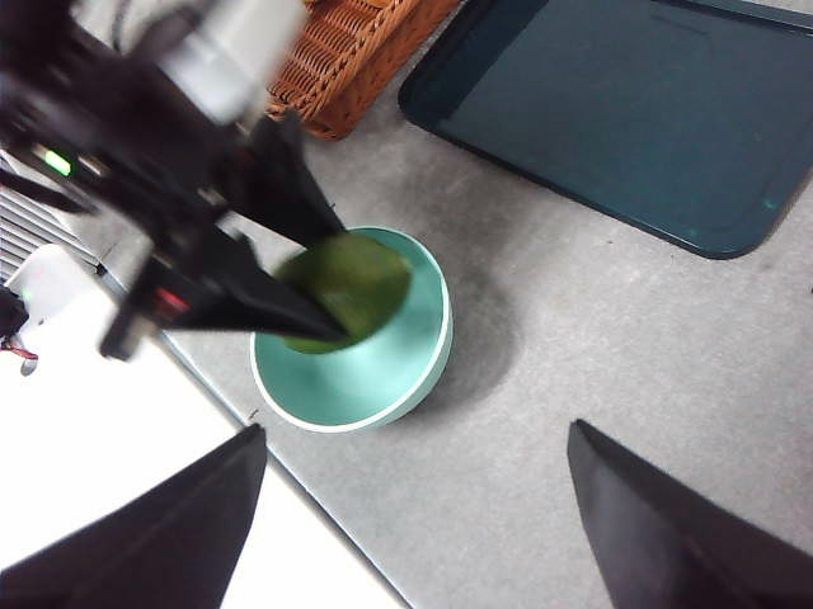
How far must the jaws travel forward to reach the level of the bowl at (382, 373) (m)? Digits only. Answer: 0.206
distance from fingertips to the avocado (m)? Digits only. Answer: 0.154
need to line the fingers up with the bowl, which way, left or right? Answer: left
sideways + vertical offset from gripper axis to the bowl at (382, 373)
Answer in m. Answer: left 0.021, down 0.095
